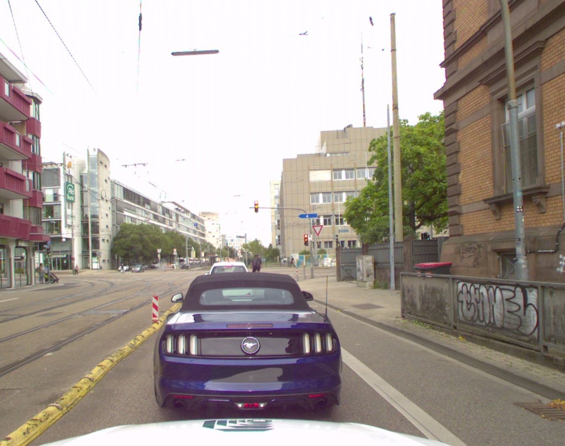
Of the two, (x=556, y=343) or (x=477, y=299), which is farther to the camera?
(x=477, y=299)

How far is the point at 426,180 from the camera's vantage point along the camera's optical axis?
28805 millimetres

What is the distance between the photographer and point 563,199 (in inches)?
362

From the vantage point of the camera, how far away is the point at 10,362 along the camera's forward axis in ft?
19.5

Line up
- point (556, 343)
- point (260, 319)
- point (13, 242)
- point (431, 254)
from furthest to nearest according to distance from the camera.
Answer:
point (13, 242) → point (431, 254) → point (556, 343) → point (260, 319)

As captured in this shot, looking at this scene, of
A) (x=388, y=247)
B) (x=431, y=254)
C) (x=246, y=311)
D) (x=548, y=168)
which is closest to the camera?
(x=246, y=311)

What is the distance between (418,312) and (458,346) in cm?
224

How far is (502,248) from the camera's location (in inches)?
418

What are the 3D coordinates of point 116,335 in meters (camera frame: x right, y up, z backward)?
(-3.51, -2.33, -8.30)

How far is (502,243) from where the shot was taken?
10550 mm

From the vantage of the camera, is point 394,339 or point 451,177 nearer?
point 394,339

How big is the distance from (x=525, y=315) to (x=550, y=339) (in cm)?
47

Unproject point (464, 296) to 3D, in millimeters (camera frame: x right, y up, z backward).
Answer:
(2998, -1253, -7497)

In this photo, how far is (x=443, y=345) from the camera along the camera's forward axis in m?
7.08

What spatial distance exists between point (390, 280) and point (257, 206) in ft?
47.7

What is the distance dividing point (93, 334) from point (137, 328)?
40.5 inches

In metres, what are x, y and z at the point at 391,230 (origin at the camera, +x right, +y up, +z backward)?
(3.98, -0.36, -16.64)

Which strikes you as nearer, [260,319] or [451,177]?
[260,319]

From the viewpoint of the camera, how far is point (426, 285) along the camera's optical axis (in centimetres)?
875

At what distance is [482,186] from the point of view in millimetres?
11846

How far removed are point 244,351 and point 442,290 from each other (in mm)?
5692

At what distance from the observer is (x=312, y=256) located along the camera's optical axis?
7488 cm

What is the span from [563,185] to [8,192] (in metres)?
27.9
